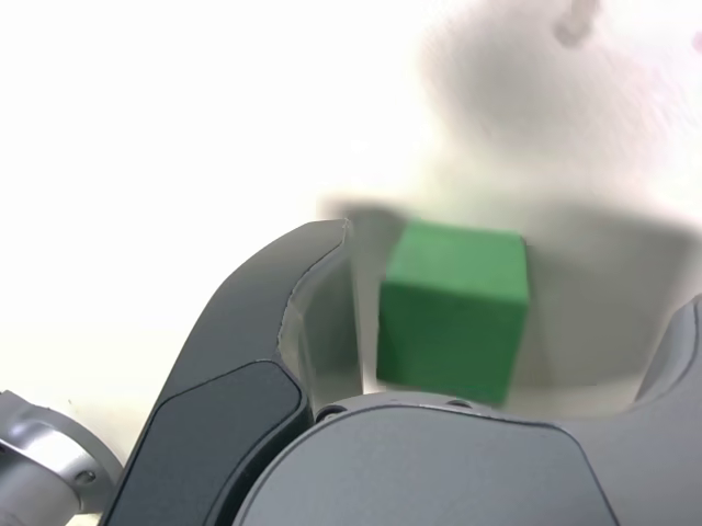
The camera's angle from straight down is 34 deg.
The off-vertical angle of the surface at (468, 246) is 3 deg.
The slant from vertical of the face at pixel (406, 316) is 81 deg.
